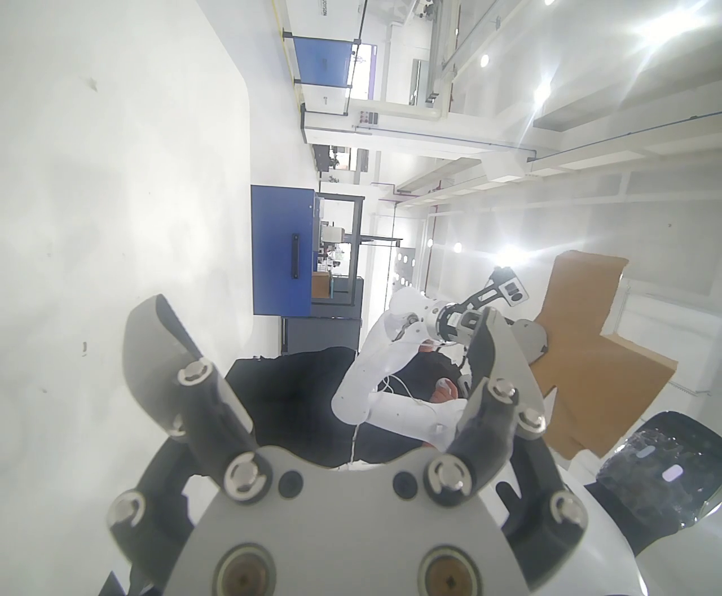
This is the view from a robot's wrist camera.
What distance separates the carton at (598, 361) from the camera, in centimetres? Digits only.
Answer:
27.7
Tell me how far into the scene the blue cabinet at (282, 257) sits, measured from the camera. In centimetres, please. Digits only.
Answer:
81.5
How far away from the viewer does the point at (377, 290) sit, in centimetres? Digits only.
Answer:
742.4
Is the point at (444, 257) or the point at (170, 128) the nearer one?
Answer:
point at (170, 128)
What is the distance between the camera and the point at (331, 120), in centimetres? Digits only.
Answer:
559.6
For this image, determine the depth of the point at (397, 321). In centimetres, please. Digits only.
Answer:
55.3
State how much farther from the camera the point at (276, 194) is than the point at (197, 382). In centimetres, please. Digits only.
Answer:
69.7
Based on this photo, what's the distance between the carton at (598, 361) and the blue cabinet at (282, 257), in centimetres? Digits only.
Answer:
74.2
